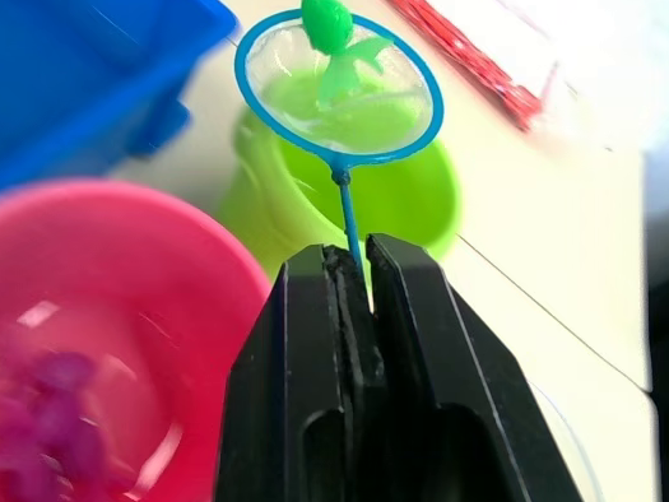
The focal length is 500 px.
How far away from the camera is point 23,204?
143mm

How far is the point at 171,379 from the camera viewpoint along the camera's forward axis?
20.6 centimetres

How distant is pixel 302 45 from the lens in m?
0.171

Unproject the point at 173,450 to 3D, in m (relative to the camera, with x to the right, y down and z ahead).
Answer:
(-0.064, 0.080, 0.197)

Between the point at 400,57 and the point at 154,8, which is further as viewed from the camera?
the point at 154,8

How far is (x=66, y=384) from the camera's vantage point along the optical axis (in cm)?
18.3

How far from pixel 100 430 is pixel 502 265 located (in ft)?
0.971

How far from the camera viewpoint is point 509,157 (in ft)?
1.491

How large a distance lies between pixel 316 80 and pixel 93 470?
16.1 centimetres

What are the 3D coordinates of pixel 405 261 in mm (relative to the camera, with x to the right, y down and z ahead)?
(11, 2, 76)

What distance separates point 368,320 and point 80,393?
16.0 centimetres

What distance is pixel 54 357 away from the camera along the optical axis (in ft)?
0.608

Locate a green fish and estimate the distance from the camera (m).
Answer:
(330, 33), 0.171 m

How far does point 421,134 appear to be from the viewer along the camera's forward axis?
173mm

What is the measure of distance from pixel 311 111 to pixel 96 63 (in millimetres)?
166

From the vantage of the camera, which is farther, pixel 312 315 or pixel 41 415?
pixel 41 415

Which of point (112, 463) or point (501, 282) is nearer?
point (112, 463)

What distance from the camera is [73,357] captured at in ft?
0.619
